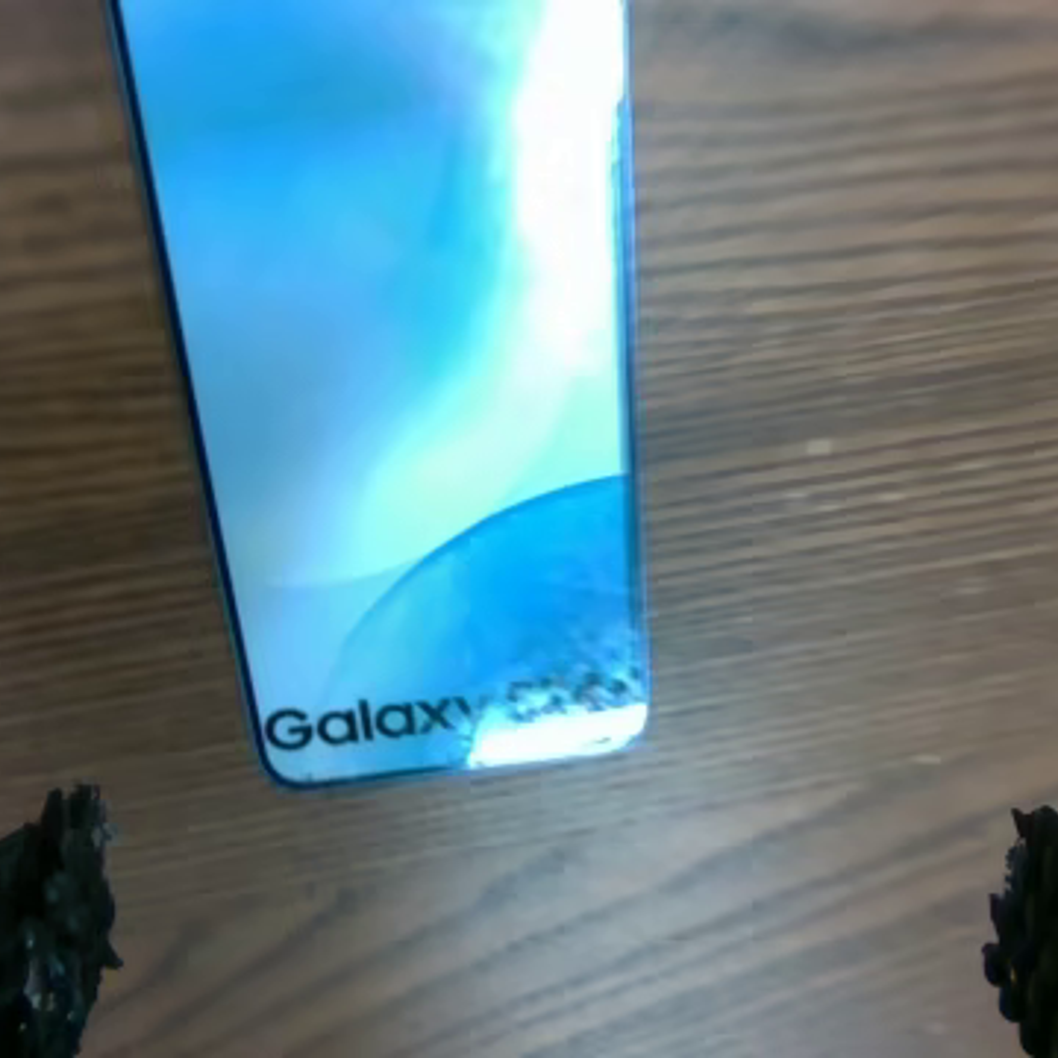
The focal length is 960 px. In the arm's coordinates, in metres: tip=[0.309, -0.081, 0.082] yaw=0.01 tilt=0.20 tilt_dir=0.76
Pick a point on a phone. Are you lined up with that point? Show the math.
Phone: at (383, 136)
Spot straight below the gripper: (496, 569)
Gap right in the image: about -0.017 m
Gap up in the image: about 0.073 m
Image right, in the arm's axes = (cos(yaw), sin(yaw)) = (cos(0.01), sin(0.01)) = (1.000, 0.010)
Image up, in the arm's axes = (-sin(yaw), cos(yaw)) = (-0.010, 1.000)
Move = gap right * image right + gap up * image up = -0.017 * (1.000, 0.010) + 0.073 * (-0.010, 1.000) = (-0.018, 0.073) m
Target = tip + move = (0.309, -0.081) + (-0.018, 0.073) = (0.291, -0.008) m
Distance to move = sqrt((-0.018)^2 + 0.073^2) = 0.075 m
Lined up (within 0.02 m)? 0.075 >= 0.02, so no
